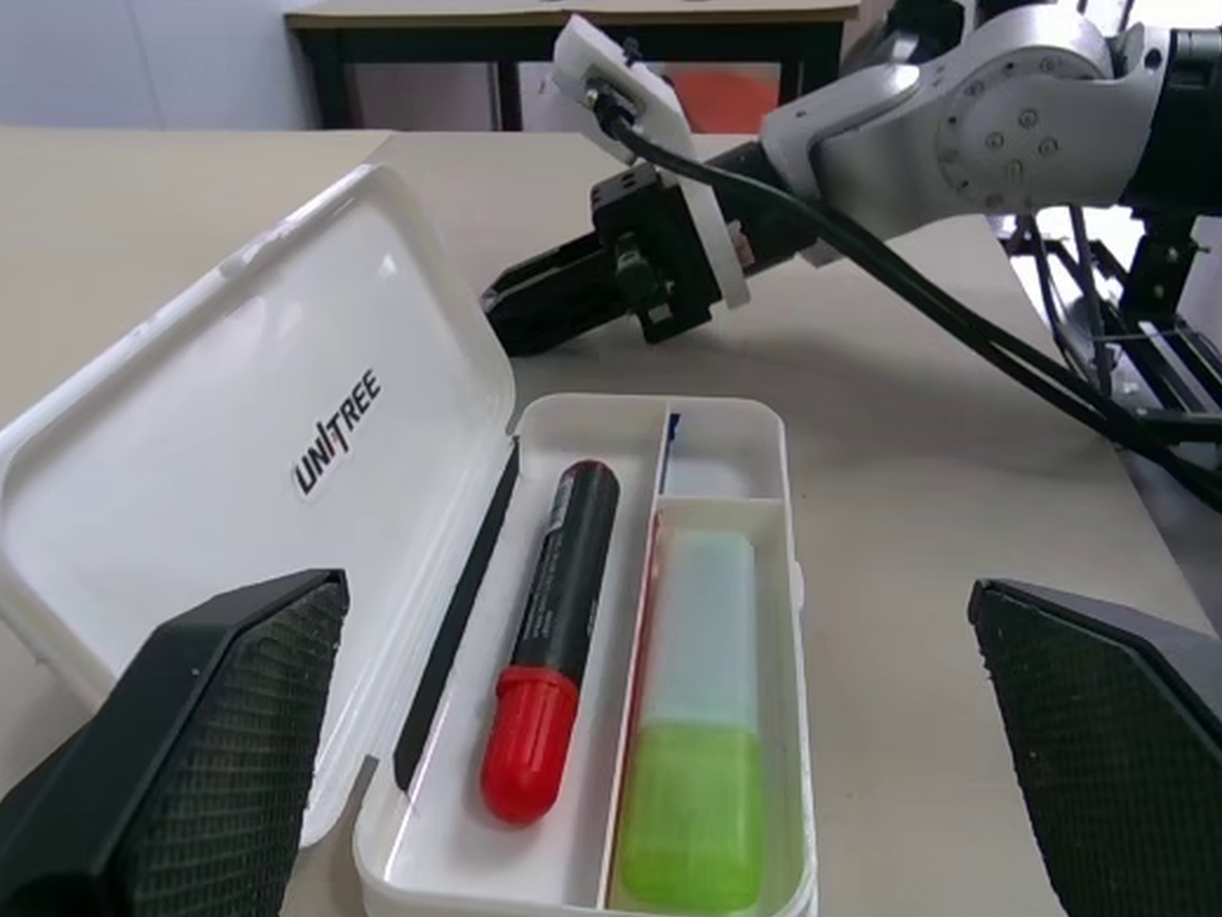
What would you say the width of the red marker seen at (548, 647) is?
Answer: 0.017 m.
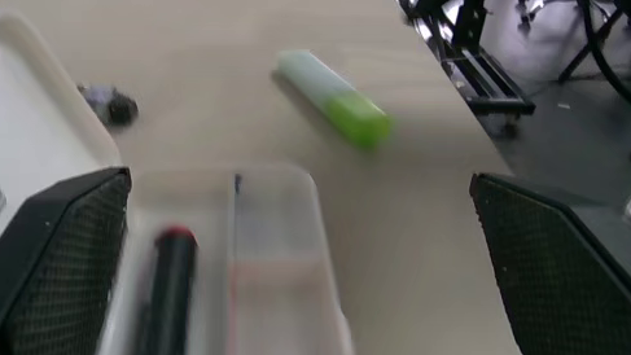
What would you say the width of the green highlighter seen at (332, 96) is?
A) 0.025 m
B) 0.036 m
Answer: A) 0.025 m
